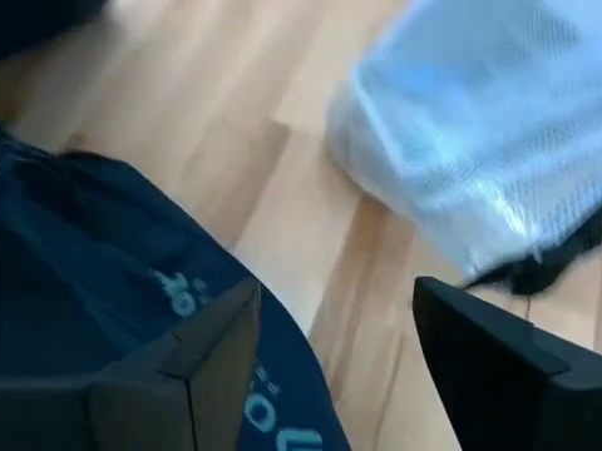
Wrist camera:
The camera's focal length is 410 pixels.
As far as I can tell, the spot at pixel <359, 378> is 9.9 inches from the camera.
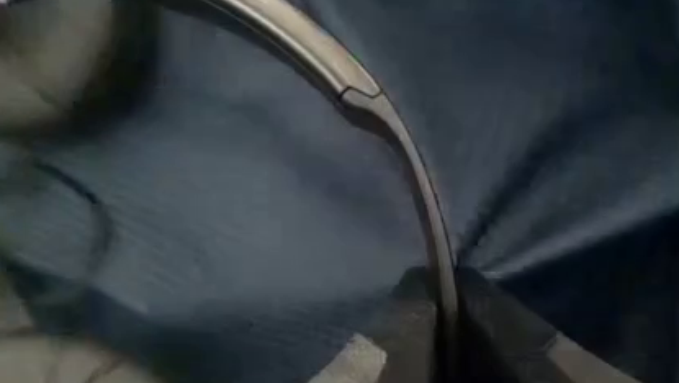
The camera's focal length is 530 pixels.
As far as I can tell, the spot at pixel <185, 185> is 5.3 inches from the camera.
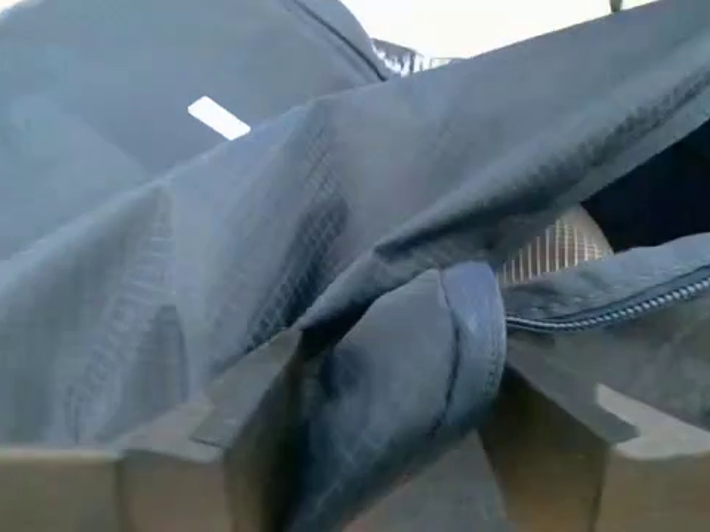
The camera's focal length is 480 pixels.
As far as I can tell, the spot at pixel <687, 501> is 1.9 inches from the camera.
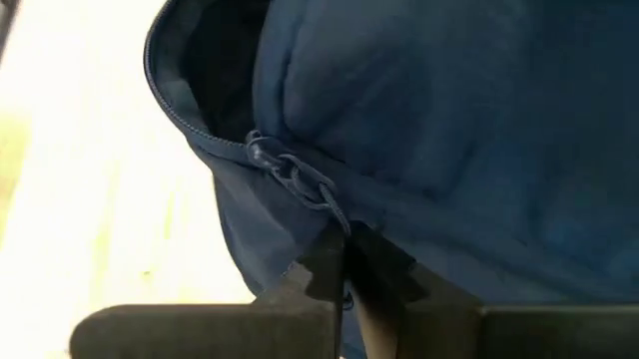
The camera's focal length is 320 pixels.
As far as I can tell, the spot at pixel <92, 107> is 11.7 inches from the camera.
